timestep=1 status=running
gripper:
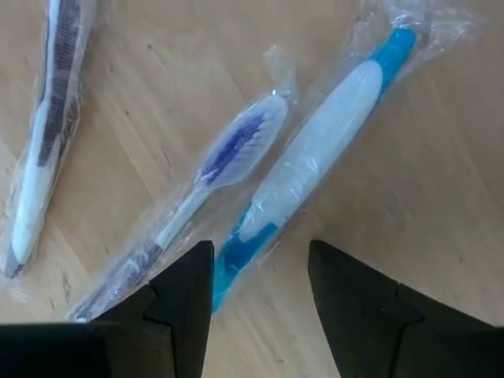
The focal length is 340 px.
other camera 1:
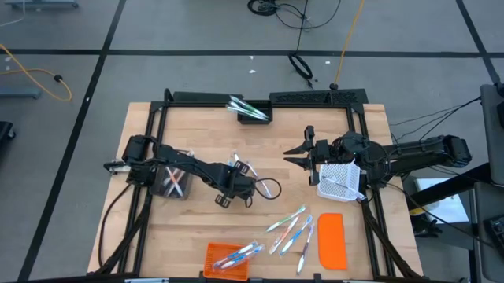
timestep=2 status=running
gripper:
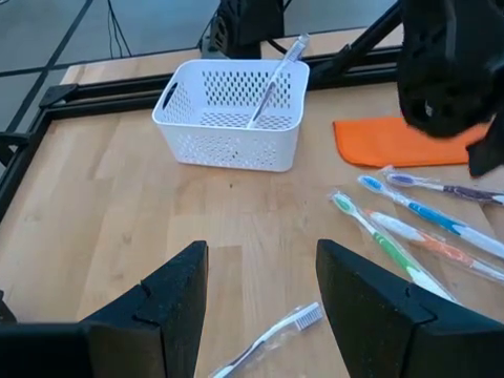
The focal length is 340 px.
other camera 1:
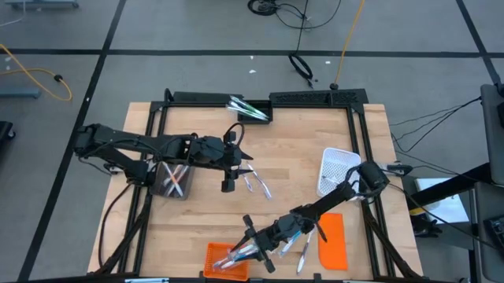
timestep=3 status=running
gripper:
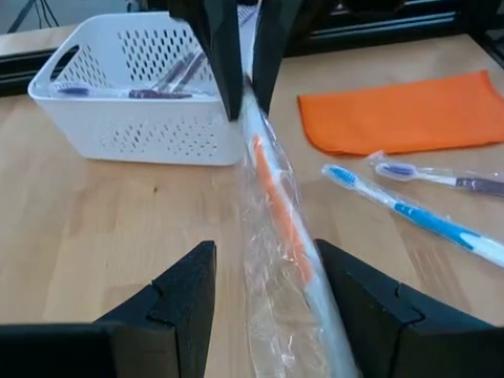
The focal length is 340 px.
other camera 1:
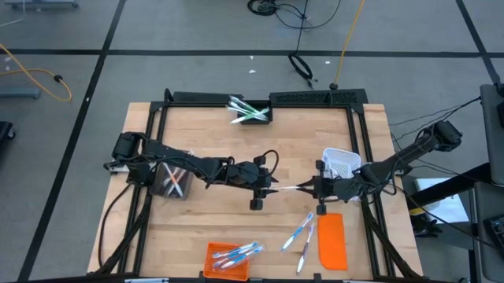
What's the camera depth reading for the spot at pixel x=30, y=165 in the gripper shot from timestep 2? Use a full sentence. The spot at pixel x=30, y=165 in the gripper shot from timestep 2 has a depth from the camera of 20.7 inches.
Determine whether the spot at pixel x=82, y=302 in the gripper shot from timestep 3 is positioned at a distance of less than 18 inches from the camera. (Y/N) Y
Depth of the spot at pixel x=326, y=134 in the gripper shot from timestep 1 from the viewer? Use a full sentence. From the lens, the spot at pixel x=326, y=134 in the gripper shot from timestep 1 is about 3.7 inches away.
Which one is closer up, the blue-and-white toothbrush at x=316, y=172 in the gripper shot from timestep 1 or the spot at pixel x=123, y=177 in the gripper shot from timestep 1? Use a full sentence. Of the blue-and-white toothbrush at x=316, y=172 in the gripper shot from timestep 1 and the spot at pixel x=123, y=177 in the gripper shot from timestep 1, the shallower in depth is the blue-and-white toothbrush at x=316, y=172 in the gripper shot from timestep 1.
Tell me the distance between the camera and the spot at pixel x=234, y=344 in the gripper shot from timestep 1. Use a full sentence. The camera is separated from the spot at pixel x=234, y=344 in the gripper shot from timestep 1 by 5.0 inches.
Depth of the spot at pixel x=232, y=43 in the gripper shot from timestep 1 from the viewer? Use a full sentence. The camera's distance to the spot at pixel x=232, y=43 in the gripper shot from timestep 1 comes out to 3.9 inches.
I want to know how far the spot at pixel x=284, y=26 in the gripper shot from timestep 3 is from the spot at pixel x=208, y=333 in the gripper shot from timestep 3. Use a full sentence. The distance separating the spot at pixel x=284, y=26 in the gripper shot from timestep 3 and the spot at pixel x=208, y=333 in the gripper shot from timestep 3 is roughly 5.0 inches.
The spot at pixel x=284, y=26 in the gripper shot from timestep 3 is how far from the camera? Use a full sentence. The photo places the spot at pixel x=284, y=26 in the gripper shot from timestep 3 at a depth of 5.9 inches.
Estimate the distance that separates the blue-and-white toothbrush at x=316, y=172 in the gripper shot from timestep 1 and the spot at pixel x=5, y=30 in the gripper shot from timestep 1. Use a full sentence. A string stretched from the blue-and-white toothbrush at x=316, y=172 in the gripper shot from timestep 1 to the spot at pixel x=5, y=30 in the gripper shot from timestep 1 would measure 4.8 inches.
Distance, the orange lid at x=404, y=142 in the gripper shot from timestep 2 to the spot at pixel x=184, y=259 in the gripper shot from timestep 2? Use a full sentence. From the orange lid at x=404, y=142 in the gripper shot from timestep 2 to the spot at pixel x=184, y=259 in the gripper shot from timestep 2 it is 17.9 inches.
